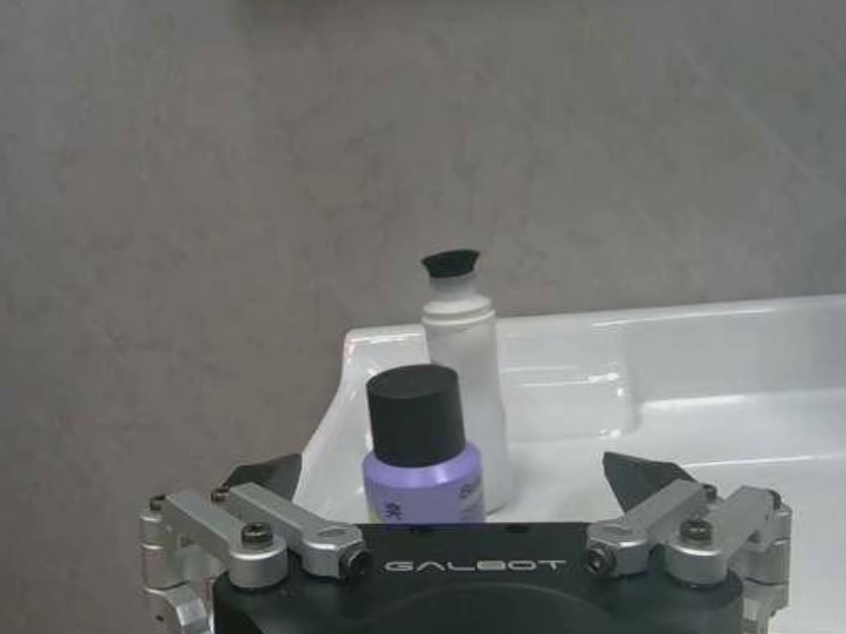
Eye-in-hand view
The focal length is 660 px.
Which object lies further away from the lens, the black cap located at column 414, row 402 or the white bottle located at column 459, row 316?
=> The white bottle.
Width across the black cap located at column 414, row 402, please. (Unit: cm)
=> 3.3 cm.
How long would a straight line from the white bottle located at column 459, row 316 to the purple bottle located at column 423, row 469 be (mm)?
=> 128 mm.
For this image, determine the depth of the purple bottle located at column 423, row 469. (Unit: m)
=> 0.232 m.
